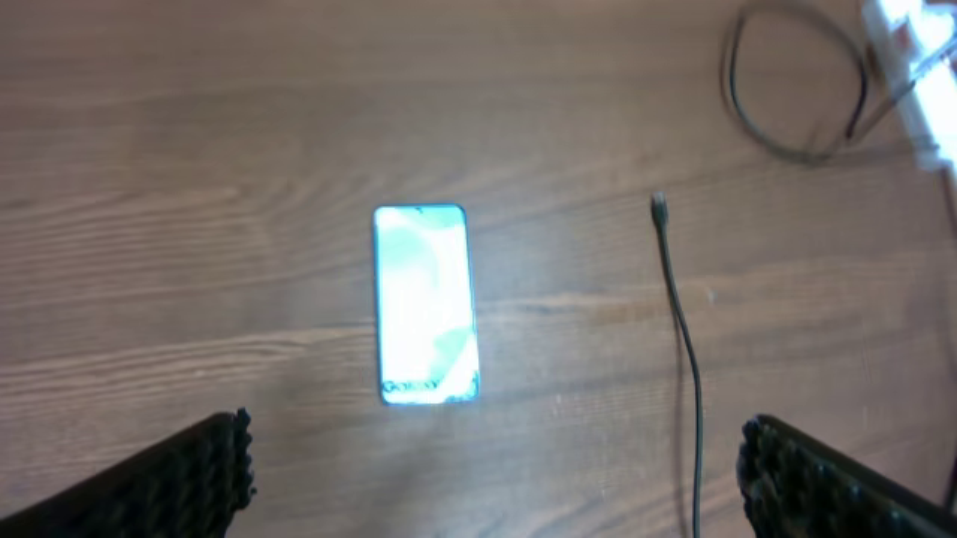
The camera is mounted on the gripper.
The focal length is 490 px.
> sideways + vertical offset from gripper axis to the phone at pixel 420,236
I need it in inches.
Go 2 inches to the left and 3 inches down.
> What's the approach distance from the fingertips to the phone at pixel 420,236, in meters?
Around 0.29 meters to go.
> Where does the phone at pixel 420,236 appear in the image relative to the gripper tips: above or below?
The phone at pixel 420,236 appears above the gripper tips in the image.
